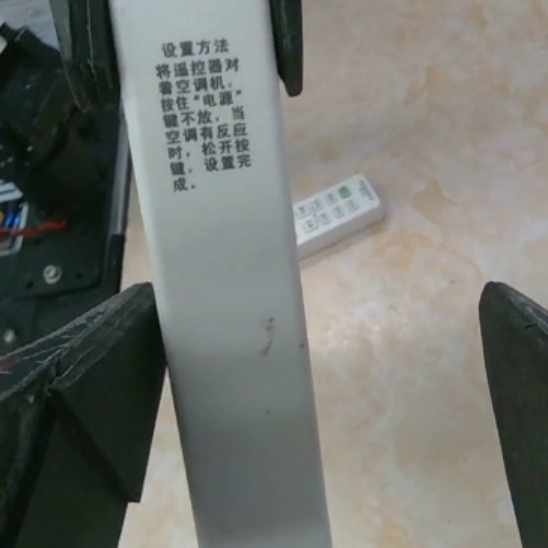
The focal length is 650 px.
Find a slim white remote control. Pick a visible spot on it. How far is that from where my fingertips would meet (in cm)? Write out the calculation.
Where the fingertips would meet: at (320, 300), depth: about 14.9 cm
Slim white remote control: at (334, 213), depth: about 47.4 cm
Forward = object depth - fingertip depth = 47.4 - 14.9 = 32.5 cm
Right of the fingertips: about 0.2 cm
Down from the fingertips: about -1.9 cm
Straight-line distance = sqrt(forward^2 + right^2 + down^2) = sqrt(32.5^2 + 0.2^2 + (-1.9)^2) = 32.6 cm
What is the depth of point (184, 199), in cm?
11.6
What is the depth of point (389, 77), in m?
0.569
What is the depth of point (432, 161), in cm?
51.0
